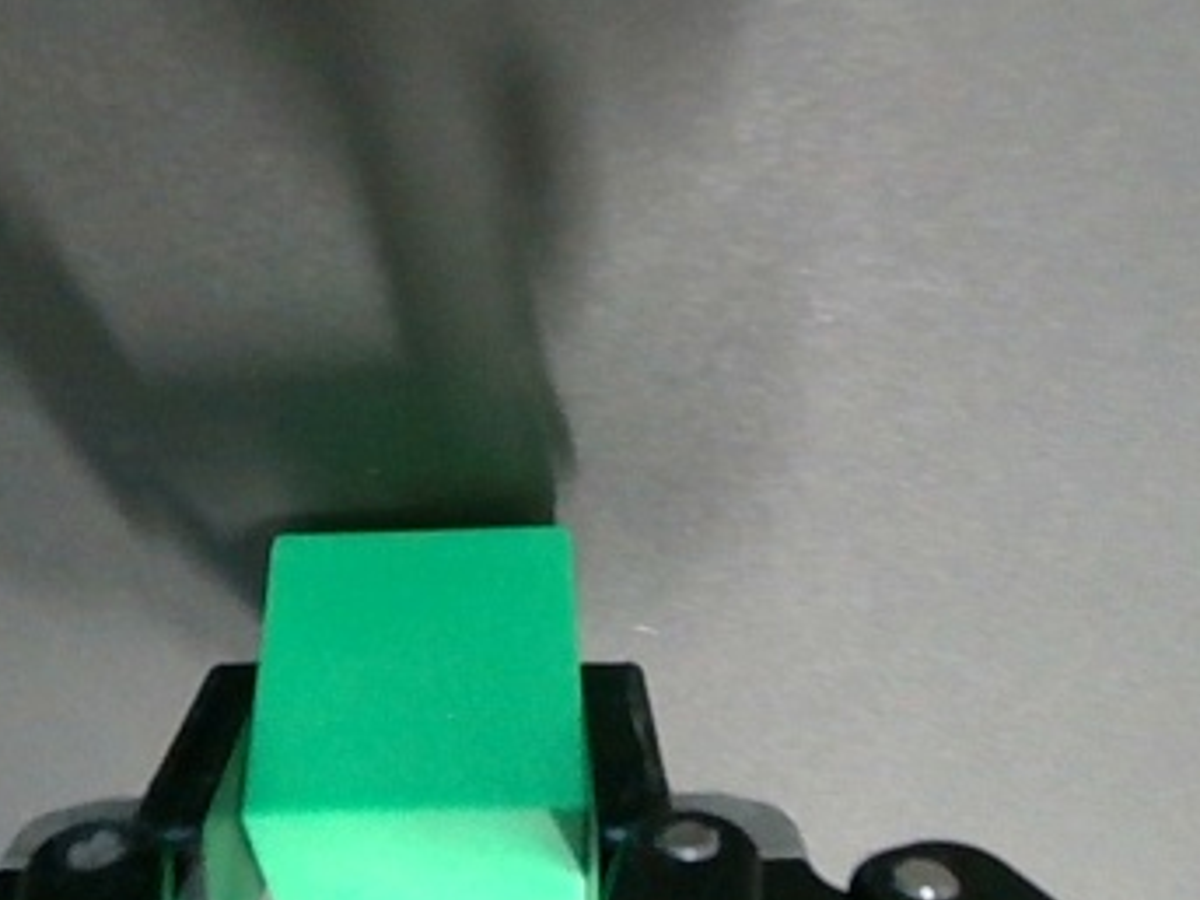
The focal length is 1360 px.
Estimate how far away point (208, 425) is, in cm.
14.5
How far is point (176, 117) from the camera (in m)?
0.118
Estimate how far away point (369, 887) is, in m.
0.142
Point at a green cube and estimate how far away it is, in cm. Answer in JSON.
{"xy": [425, 740], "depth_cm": 13.8}
